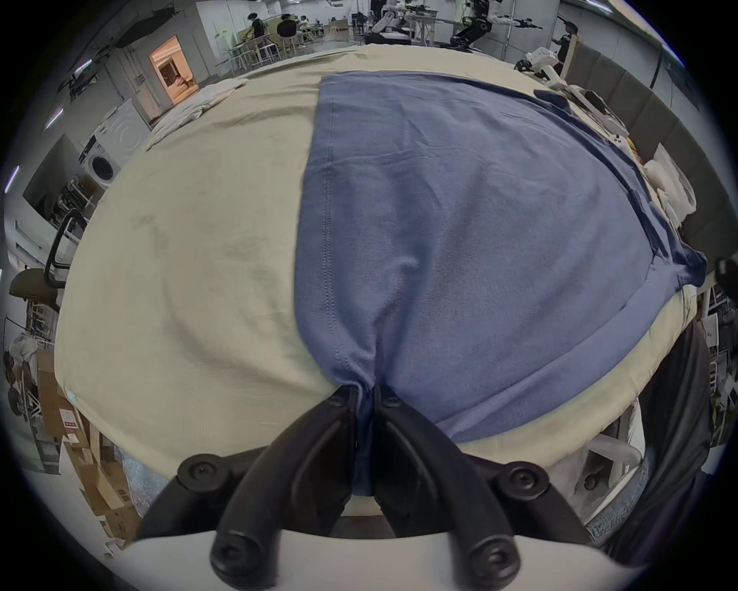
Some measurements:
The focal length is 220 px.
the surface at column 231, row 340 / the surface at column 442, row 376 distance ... 15.0 cm
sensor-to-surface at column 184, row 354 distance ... 13.1 cm
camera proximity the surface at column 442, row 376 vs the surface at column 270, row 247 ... The surface at column 442, row 376
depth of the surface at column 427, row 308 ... 14.4 cm
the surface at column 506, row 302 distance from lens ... 15.0 cm
